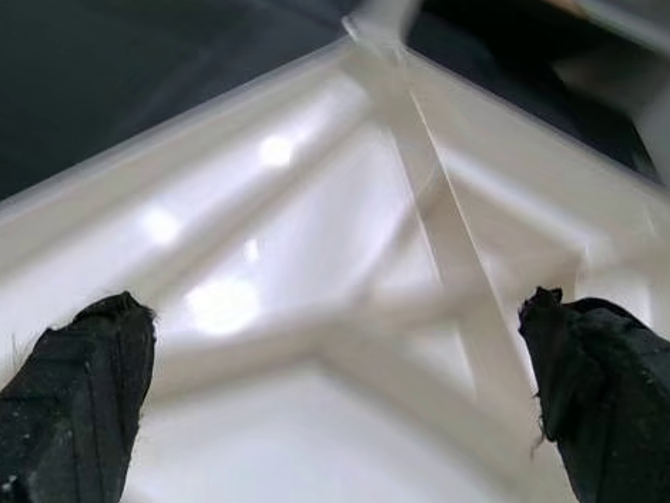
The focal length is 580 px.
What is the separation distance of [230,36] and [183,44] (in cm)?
6.1

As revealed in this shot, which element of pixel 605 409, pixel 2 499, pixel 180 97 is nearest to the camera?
pixel 2 499

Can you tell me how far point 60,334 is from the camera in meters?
0.081

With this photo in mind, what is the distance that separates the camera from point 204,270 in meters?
0.254

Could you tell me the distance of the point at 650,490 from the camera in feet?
0.239

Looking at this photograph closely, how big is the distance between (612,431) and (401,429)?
15.0 cm

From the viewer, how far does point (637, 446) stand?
0.076 meters

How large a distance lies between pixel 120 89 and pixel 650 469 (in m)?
0.383

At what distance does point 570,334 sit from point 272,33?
1.738ft

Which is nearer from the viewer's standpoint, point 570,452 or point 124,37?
point 570,452

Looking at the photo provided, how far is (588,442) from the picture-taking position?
0.283 feet

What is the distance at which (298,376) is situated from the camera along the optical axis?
0.229 metres

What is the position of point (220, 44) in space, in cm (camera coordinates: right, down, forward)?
(-9.9, -17.8, 49.6)

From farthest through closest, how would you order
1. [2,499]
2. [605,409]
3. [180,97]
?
[180,97] → [605,409] → [2,499]

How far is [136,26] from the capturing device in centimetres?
46.7

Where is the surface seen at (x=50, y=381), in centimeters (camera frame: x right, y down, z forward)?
(-3.6, 1.6, 7.0)

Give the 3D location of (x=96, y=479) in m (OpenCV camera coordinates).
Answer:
(-0.031, 0.030, 0.074)

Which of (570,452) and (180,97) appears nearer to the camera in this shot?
(570,452)

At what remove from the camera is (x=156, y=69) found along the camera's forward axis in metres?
0.422

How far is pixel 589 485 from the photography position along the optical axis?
0.282 ft

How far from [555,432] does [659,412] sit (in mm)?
23

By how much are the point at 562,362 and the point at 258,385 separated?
14.8 centimetres
